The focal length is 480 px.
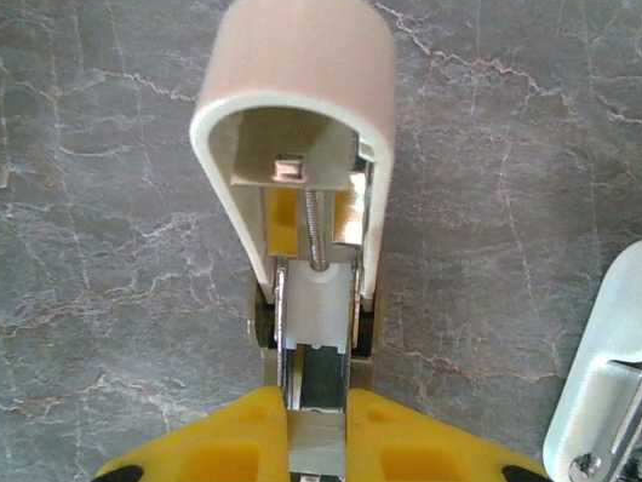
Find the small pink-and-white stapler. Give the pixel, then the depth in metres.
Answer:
[292, 120], 0.054 metres

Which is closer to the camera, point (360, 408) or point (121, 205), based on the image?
point (360, 408)

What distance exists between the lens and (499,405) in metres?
0.117

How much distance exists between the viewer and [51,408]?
0.128 metres

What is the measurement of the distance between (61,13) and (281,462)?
115 millimetres

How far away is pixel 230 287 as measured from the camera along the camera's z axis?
11.9cm

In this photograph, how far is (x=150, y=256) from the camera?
120 millimetres

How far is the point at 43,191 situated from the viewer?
121 millimetres

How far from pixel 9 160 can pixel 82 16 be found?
0.041 meters

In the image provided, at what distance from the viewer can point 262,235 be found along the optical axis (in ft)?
0.267

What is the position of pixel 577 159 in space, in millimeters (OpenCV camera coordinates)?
(59, -19, 108)

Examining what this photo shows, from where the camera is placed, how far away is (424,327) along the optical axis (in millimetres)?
116

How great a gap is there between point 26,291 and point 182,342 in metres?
0.044

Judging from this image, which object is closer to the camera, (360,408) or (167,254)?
(360,408)

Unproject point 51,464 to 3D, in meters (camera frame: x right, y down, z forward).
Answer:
(-0.075, 0.062, 0.130)

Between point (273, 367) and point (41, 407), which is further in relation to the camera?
point (41, 407)

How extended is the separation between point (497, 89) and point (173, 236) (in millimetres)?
85

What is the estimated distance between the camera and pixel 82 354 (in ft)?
0.411
